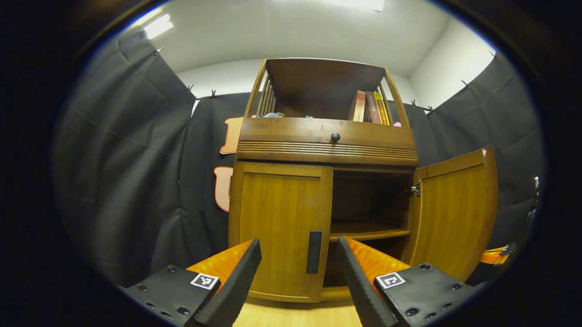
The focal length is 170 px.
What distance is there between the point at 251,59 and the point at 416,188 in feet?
9.671

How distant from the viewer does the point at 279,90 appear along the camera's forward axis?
906 mm

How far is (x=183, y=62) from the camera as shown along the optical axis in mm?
2014

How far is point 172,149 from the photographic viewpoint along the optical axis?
90.9 cm

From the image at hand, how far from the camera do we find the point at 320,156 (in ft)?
1.477

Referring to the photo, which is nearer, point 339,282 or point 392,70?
point 339,282

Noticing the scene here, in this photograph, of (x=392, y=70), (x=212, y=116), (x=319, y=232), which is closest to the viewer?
(x=319, y=232)

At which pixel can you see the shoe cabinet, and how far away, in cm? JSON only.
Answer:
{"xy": [324, 149], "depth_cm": 45.7}

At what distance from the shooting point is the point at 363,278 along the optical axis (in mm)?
70

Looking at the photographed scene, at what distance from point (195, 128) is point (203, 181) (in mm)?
471

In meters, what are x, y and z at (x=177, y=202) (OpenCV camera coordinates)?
(-0.777, 0.294, 0.878)

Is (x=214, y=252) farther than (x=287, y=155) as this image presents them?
Yes

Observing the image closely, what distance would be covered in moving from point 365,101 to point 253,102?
1.679 ft

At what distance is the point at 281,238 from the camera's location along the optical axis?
1.318 feet

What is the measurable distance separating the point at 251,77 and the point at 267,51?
618 mm

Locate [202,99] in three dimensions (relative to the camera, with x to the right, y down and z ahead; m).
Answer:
(-0.809, -0.658, 1.217)

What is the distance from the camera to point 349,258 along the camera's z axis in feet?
0.327

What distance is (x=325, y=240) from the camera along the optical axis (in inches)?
15.29
